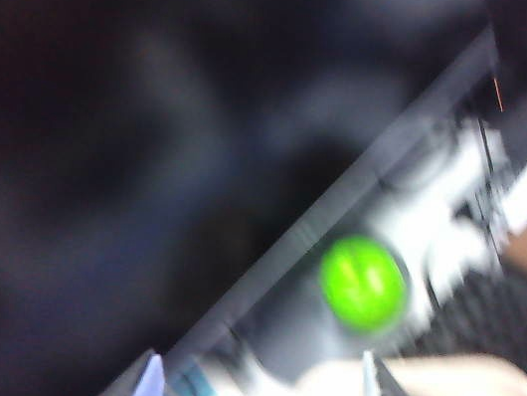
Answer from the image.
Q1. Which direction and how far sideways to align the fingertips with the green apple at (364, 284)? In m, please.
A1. right by 0.066 m

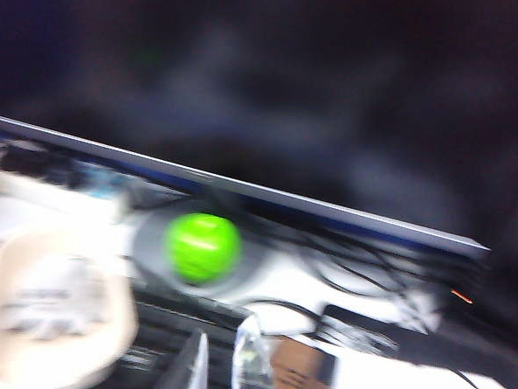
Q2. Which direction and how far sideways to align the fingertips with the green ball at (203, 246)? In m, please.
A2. left by 0.059 m

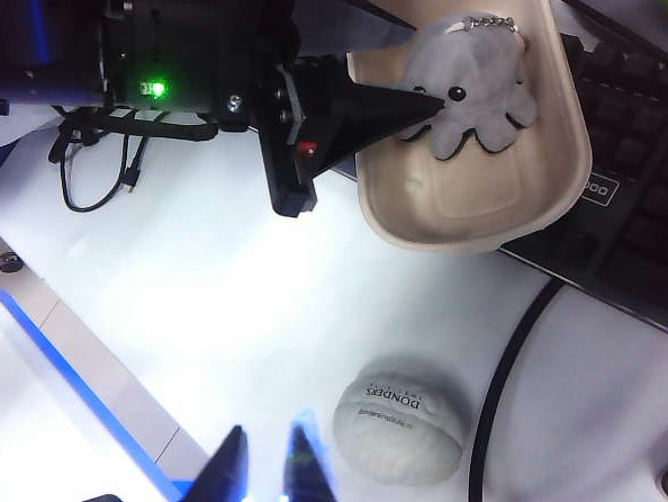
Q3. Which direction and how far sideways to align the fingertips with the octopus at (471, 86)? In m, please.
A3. right by 0.088 m

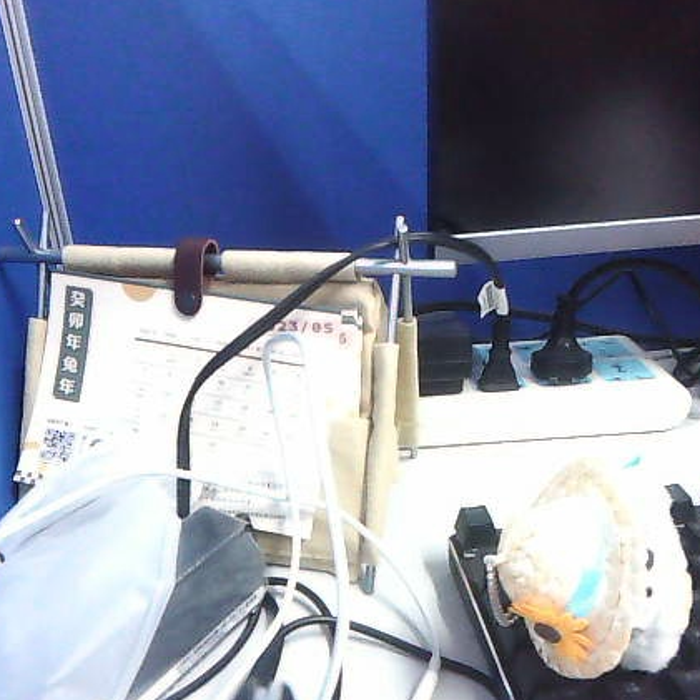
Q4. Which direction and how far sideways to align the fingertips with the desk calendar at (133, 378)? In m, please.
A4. left by 0.101 m

